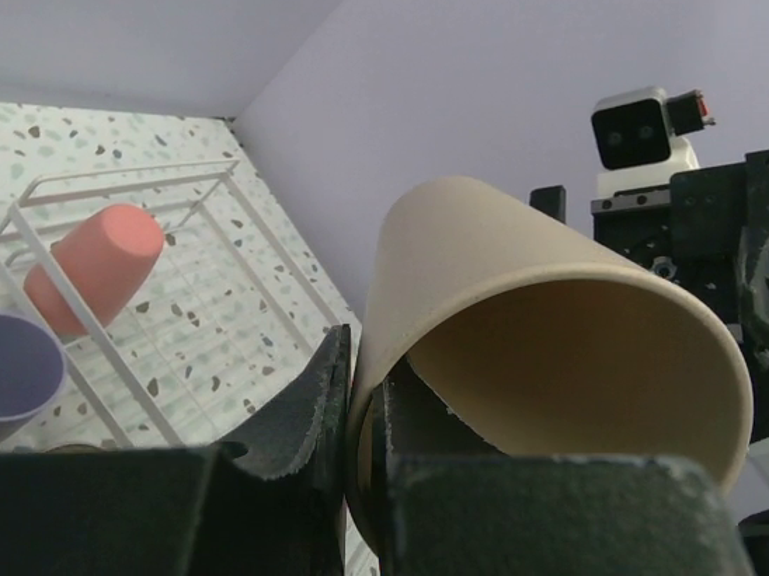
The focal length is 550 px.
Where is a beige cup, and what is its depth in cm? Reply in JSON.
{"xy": [553, 344], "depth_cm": 17.9}
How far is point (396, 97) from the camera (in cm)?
86.5
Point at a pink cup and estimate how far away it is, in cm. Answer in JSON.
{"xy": [107, 254], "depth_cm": 41.4}
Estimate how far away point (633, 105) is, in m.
0.322
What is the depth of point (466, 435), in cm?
7.8
